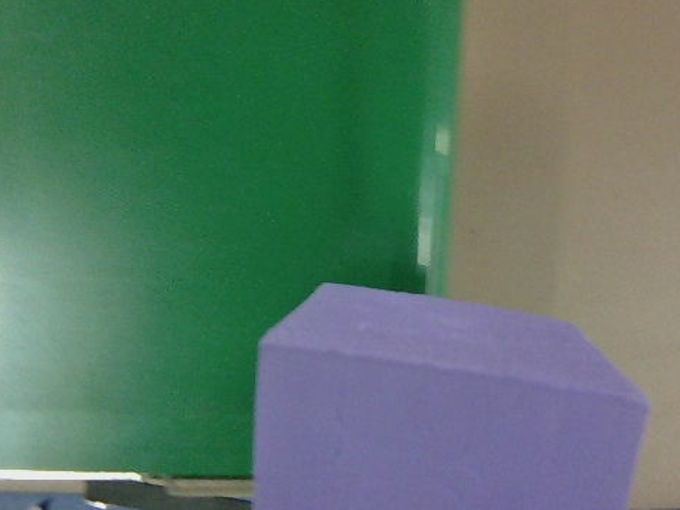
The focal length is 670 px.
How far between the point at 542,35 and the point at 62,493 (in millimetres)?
262

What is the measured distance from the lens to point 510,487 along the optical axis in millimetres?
104

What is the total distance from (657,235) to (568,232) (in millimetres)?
34

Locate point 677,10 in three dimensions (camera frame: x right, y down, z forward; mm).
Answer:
(121, -88, 237)

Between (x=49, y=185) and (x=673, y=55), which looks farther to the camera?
(x=673, y=55)

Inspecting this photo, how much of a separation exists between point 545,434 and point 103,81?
5.73 inches

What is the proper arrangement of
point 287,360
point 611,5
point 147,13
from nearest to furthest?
point 287,360 < point 147,13 < point 611,5

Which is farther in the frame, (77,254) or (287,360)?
(77,254)

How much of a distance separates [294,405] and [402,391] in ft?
0.058

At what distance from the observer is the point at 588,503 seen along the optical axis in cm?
10.3

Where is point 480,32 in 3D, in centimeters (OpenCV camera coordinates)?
(5.1, -8.0, 24.1)

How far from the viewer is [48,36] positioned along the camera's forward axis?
182mm

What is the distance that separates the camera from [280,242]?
0.613 ft

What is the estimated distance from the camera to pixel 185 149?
184mm

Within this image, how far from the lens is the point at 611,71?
0.241 meters

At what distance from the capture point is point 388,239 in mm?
186

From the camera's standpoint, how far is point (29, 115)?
0.185m

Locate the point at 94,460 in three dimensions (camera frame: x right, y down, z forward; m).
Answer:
(-0.072, 0.060, 0.196)

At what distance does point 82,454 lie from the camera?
19.6cm

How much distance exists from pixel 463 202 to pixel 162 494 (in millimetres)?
147

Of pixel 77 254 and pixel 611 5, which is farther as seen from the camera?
pixel 611 5

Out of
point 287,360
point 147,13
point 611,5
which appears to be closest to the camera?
point 287,360

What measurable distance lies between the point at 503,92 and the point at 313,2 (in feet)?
0.312
